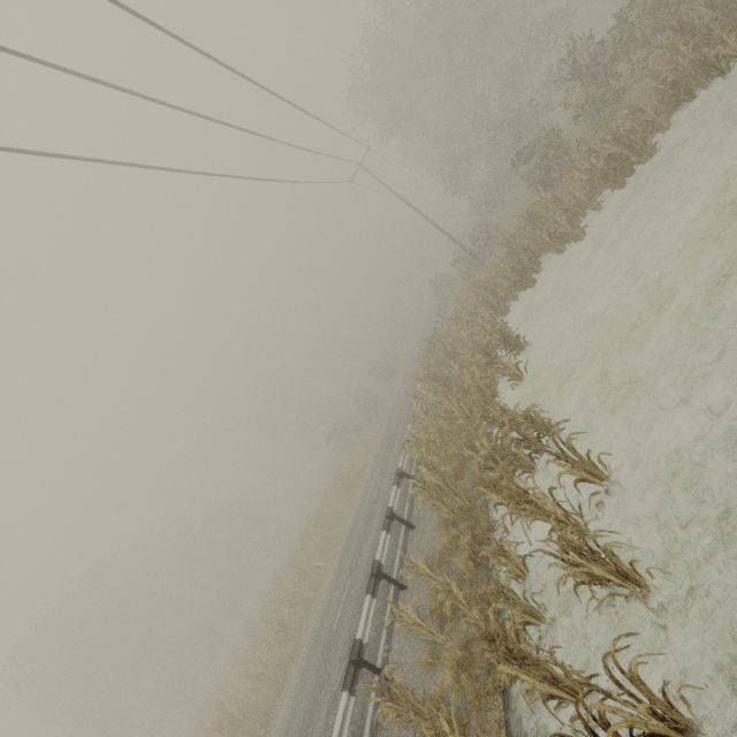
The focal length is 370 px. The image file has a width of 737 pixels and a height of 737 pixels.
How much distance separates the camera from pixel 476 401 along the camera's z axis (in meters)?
11.9

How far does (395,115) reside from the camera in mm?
29766

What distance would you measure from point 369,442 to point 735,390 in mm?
26147

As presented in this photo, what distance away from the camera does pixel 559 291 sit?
1302 cm

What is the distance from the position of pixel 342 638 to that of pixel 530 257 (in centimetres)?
1538

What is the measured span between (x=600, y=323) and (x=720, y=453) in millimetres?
5413

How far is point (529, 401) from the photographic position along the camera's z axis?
35.6ft

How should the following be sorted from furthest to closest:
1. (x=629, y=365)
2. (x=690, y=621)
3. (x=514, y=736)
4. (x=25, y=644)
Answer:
1. (x=25, y=644)
2. (x=629, y=365)
3. (x=514, y=736)
4. (x=690, y=621)

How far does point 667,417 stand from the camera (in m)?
6.02

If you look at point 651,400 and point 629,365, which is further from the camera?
point 629,365

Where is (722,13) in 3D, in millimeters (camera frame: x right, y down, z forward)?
(9752, -9784, 10148)

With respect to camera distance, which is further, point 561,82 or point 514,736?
point 561,82

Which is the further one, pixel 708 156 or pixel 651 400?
pixel 708 156

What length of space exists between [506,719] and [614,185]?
14.1 meters

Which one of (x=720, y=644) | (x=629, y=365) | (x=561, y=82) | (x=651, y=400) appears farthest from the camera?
(x=561, y=82)

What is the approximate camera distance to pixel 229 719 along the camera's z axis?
1329 cm

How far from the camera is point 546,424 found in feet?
25.5

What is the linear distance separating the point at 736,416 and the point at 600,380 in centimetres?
326

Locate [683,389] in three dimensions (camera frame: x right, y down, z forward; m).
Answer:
(5.15, 0.35, 6.03)

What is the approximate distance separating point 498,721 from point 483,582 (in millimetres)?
2116

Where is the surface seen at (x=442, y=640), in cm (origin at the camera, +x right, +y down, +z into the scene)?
(135, 495, 670)

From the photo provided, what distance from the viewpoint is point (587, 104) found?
54.4ft
